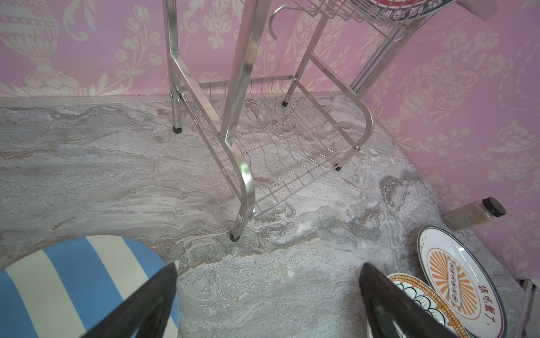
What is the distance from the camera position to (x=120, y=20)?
12.31 inches

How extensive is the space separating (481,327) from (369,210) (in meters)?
0.265

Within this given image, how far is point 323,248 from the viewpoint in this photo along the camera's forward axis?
0.349 m

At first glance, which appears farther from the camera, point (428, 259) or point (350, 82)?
point (350, 82)

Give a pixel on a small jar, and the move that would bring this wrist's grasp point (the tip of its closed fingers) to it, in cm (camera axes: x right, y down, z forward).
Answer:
(473, 214), offset (50.7, 6.2, 37.3)

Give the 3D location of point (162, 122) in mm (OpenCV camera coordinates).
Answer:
(-212, -82, 381)

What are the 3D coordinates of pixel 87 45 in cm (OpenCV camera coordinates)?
(-30.4, -18.8, 31.7)

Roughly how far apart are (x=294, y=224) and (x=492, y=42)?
2.203ft

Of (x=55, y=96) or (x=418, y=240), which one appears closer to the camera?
(x=55, y=96)

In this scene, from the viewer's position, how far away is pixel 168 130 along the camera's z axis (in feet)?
1.230

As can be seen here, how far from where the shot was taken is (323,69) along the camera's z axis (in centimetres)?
43.3

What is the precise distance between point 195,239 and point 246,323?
0.126 meters

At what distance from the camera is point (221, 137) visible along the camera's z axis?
0.696ft

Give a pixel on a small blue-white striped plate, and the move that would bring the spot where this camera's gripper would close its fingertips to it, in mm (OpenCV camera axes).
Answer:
(73, 280), offset (-222, 73, 123)

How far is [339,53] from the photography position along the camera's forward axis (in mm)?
605

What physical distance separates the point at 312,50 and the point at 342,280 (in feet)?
1.491

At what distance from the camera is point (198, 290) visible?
0.832ft

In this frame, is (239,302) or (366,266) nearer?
(366,266)

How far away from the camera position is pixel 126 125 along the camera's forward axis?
1.147ft
